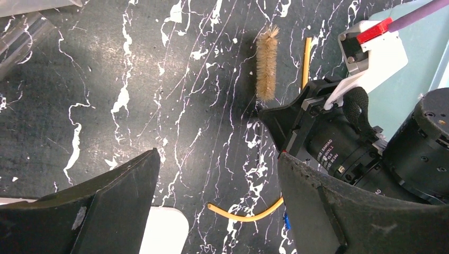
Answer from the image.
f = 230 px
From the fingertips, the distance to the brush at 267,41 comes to 19 centimetres.
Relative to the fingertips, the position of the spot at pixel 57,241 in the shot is lower.
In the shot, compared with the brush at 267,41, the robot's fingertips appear lower.
